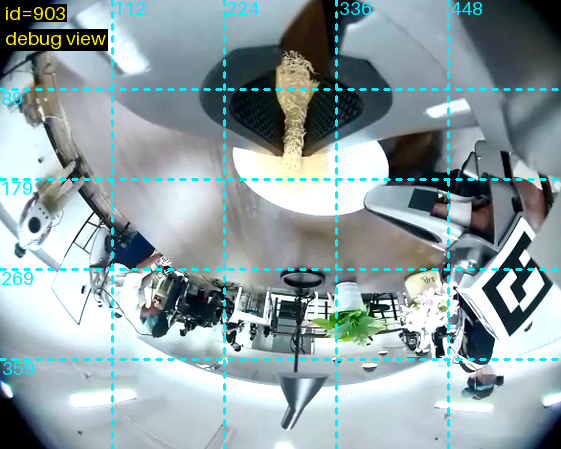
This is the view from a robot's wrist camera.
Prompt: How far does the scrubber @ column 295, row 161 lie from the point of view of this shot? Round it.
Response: It's 0.10 m away.

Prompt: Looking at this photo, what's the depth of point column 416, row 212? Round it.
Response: I'd say 0.09 m.

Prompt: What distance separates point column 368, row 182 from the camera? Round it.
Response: Its depth is about 0.15 m.

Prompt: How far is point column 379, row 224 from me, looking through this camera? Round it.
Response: I'd say 0.22 m.

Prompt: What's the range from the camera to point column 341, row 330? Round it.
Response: Roughly 0.33 m.

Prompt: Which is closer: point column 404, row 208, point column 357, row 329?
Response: The closer one is point column 404, row 208.

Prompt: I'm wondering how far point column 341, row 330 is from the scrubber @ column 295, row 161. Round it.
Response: ~0.45 m

